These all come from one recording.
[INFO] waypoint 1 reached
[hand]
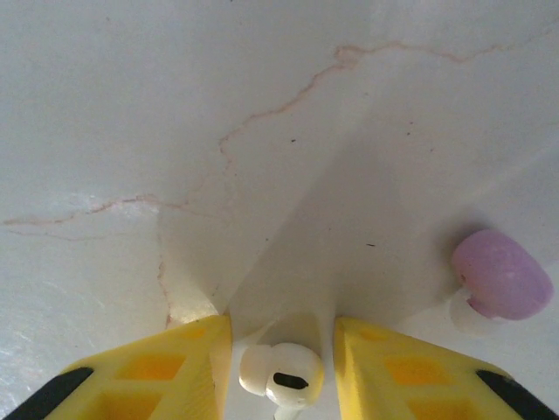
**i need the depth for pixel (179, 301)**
Approximately 8.7 cm.

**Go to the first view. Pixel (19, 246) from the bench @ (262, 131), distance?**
Approximately 6.4 cm.

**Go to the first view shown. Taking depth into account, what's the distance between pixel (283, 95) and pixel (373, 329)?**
Approximately 5.7 cm.

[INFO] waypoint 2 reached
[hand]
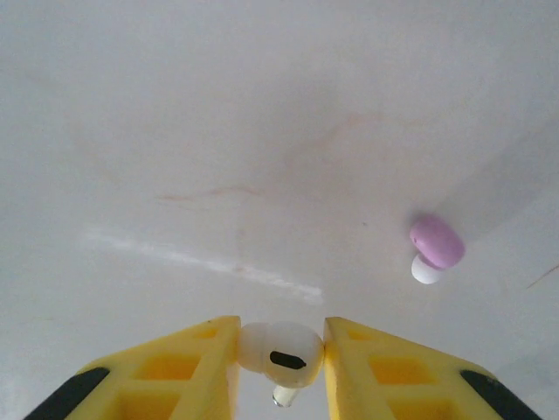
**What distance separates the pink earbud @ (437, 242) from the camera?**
Approximately 12.8 cm.

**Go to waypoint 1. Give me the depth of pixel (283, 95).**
Approximately 6.4 cm.

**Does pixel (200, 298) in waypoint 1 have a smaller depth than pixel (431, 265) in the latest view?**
Yes.

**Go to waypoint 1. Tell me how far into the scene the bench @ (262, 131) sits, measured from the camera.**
Approximately 6.7 cm.

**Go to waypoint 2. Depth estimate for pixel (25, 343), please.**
Approximately 16.6 cm.

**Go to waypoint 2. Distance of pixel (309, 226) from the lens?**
Approximately 14.0 cm.

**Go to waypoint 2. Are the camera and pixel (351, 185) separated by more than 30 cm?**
No.

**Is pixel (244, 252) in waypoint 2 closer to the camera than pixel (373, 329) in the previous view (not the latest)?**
No.

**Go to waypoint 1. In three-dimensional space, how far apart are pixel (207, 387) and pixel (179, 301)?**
Approximately 2.5 cm.

